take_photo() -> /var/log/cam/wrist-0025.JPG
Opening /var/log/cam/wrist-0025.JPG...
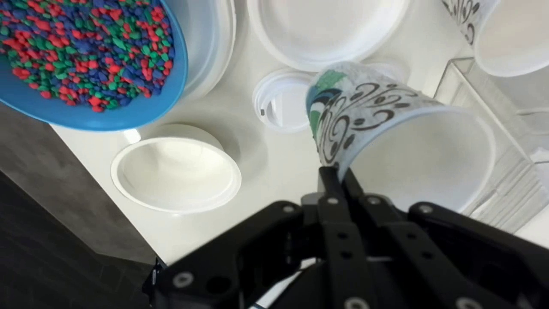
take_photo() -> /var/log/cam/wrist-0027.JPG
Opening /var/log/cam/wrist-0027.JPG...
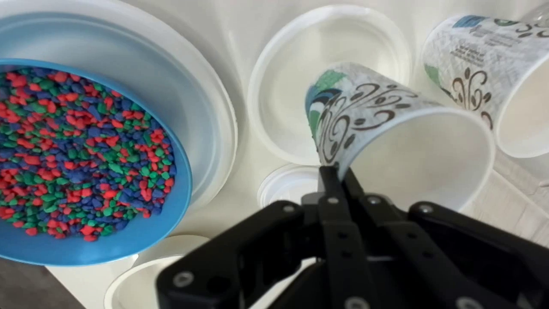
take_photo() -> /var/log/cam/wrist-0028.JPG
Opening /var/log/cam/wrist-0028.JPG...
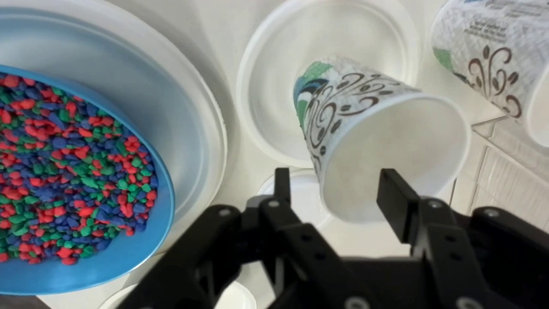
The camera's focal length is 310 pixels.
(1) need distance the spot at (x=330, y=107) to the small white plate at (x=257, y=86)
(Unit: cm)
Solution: 9.1 centimetres.
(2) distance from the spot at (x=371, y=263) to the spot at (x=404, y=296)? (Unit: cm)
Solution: 1.5 centimetres.
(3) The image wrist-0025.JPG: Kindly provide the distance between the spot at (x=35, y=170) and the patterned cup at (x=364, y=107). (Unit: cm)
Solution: 222.2 centimetres.
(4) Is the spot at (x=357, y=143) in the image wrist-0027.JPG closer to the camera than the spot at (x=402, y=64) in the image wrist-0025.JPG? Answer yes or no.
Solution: Yes.
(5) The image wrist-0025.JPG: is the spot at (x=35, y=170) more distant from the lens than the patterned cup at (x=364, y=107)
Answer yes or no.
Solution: Yes.
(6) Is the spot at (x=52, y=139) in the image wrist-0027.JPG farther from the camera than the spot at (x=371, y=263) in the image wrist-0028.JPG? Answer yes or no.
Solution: Yes.
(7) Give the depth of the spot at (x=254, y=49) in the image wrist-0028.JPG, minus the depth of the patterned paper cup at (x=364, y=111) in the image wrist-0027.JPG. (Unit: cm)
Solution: 6.3 centimetres.
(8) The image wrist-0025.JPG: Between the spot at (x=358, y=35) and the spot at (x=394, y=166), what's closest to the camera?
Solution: The spot at (x=394, y=166).
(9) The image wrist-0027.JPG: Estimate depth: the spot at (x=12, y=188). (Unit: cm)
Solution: 24.7 centimetres.
